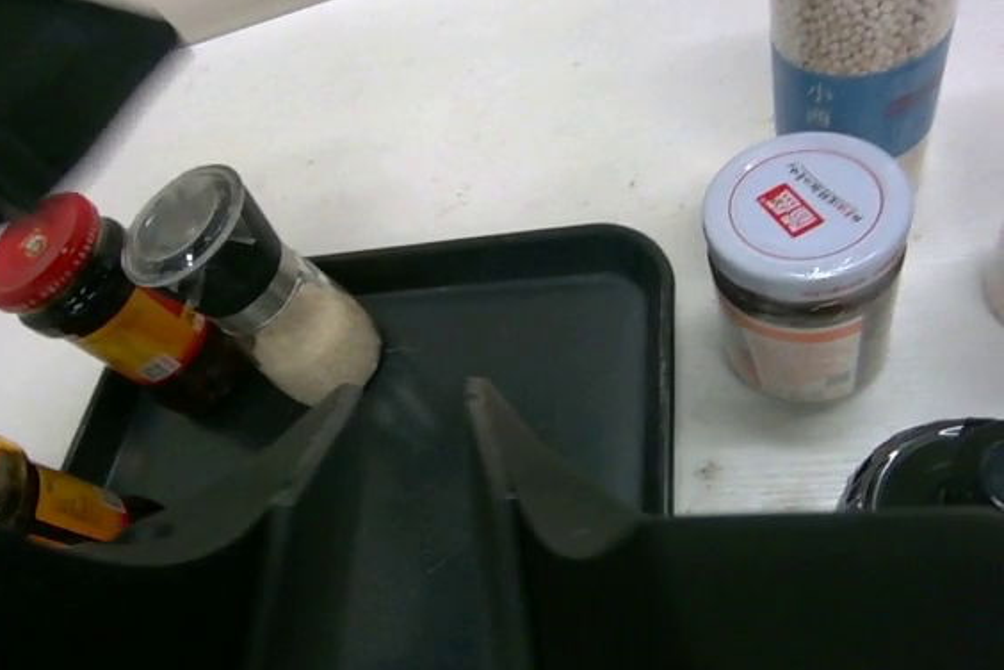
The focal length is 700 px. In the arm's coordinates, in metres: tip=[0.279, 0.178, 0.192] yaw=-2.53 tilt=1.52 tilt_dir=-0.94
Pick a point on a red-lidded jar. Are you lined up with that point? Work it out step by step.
Red-lidded jar: pixel (52, 271)
Where the gripper would land, going straight down: (607, 590)
Error right in the picture ≈ -0.199 m
Error up in the picture ≈ 0.127 m
Picture right, in the arm's axes = (cos(yaw), sin(yaw)) = (cos(-2.53), sin(-2.53)) = (-0.819, -0.574)
Picture up, in the arm's axes = (-sin(yaw), cos(yaw)) = (0.574, -0.819)
Move = error right × picture right + error up × picture up = -0.199 × (-0.819, -0.574) + 0.127 × (0.574, -0.819) = (0.236, 0.010) m
Goal = tip + move = (0.279, 0.178) + (0.236, 0.010) = (0.515, 0.188) m
Length of the move = √(0.236² + 0.010²) = 0.236 m
Lined up (within 0.02 m)? 0.236 ≥ 0.02, so no
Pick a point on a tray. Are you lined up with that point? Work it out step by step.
Tray: pixel (559, 316)
Where the gripper would land, going straight down: (607, 590)
Error right in the picture ≈ -0.003 m
Error up in the picture ≈ 0.130 m
Picture right, in the arm's axes = (cos(yaw), sin(yaw)) = (cos(-2.53), sin(-2.53)) = (-0.819, -0.574)
Picture up, in the arm's axes = (-sin(yaw), cos(yaw)) = (0.574, -0.819)
Move = error right × picture right + error up × picture up = -0.003 × (-0.819, -0.574) + 0.130 × (0.574, -0.819) = (0.077, -0.105) m
Goal = tip + move = (0.279, 0.178) + (0.077, -0.105) = (0.356, 0.073) m
Length of the move = √(0.077² + (-0.105)²) = 0.130 m
Lined up (within 0.02 m)? 0.130 ≥ 0.02, so no
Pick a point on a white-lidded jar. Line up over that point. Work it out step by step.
White-lidded jar: pixel (809, 214)
Where the gripper would land, going straight down: (607, 590)
Error right in the picture ≈ 0.100 m
Error up in the picture ≈ 0.080 m
Picture right, in the arm's axes = (cos(yaw), sin(yaw)) = (cos(-2.53), sin(-2.53)) = (-0.819, -0.574)
Picture up, in the arm's axes = (-sin(yaw), cos(yaw)) = (0.574, -0.819)
Move = error right × picture right + error up × picture up = 0.100 × (-0.819, -0.574) + 0.080 × (0.574, -0.819) = (-0.036, -0.123) m
Goal = tip + move = (0.279, 0.178) + (-0.036, -0.123) = (0.243, 0.055) m
Length of the move = √((-0.036)² + (-0.123)²) = 0.128 m
Lined up before moving (within 0.02 m)? 0.128 ≥ 0.02, so no
